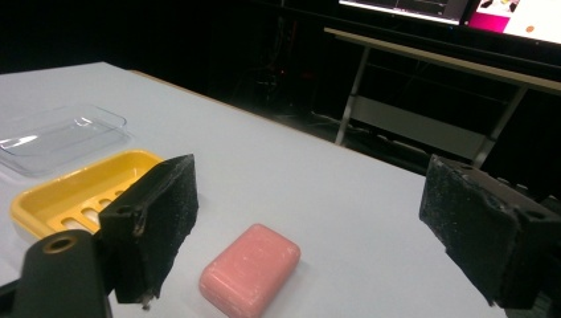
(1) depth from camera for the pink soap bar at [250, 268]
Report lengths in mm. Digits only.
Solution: 220
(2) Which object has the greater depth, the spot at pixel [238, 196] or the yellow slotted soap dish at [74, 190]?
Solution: spot at pixel [238, 196]
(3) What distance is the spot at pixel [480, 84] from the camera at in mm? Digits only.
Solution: 1461
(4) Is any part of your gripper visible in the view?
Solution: Yes, dark gripper fingers can be seen at the left and right sides.
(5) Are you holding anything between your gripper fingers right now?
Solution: No, the gripper is open and nothing is held between its fingers.
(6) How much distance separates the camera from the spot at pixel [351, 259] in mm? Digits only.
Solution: 289
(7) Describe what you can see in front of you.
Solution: A pale tabletop holds a pink bar of soap, a yellow slotted dish and a clear plastic container, with dark gripper fingers on both sides. Behind it, in a dark area, there is another table with lit screens above it.
